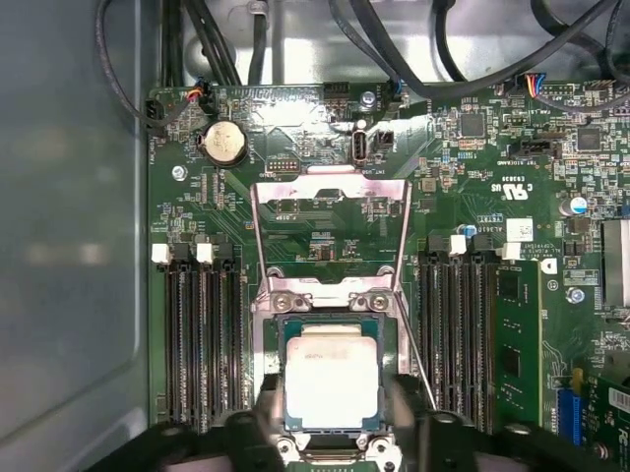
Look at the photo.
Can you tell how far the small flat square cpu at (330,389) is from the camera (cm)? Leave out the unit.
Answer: 18
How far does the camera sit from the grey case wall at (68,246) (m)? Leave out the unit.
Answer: 0.14
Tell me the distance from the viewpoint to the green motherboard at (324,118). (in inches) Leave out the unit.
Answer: 8
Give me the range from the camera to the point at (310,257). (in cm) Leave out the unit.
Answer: 19
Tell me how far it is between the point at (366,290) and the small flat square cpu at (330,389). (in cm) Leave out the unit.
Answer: 5
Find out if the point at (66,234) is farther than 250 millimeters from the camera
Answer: No
